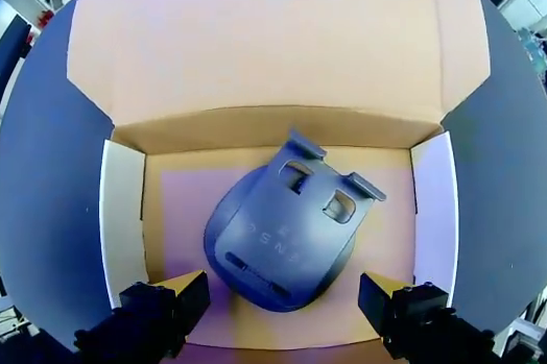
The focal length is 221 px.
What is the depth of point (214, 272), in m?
0.122
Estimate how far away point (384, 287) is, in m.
0.081
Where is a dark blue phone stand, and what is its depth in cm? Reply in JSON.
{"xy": [283, 233], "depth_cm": 10.5}
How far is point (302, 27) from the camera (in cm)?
7.4
